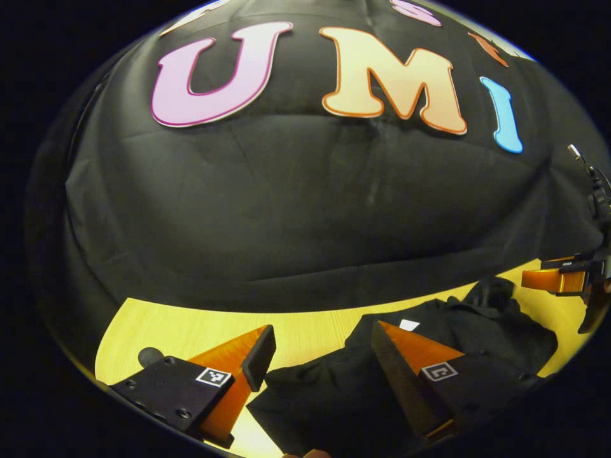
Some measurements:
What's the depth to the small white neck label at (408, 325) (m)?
0.236 m

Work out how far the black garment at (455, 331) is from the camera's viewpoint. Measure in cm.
19.6 cm

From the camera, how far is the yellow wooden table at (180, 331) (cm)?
23.8 cm

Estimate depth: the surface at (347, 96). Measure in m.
0.273 m

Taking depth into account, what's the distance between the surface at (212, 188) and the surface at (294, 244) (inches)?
7.8 in

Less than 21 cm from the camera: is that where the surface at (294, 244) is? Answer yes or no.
no

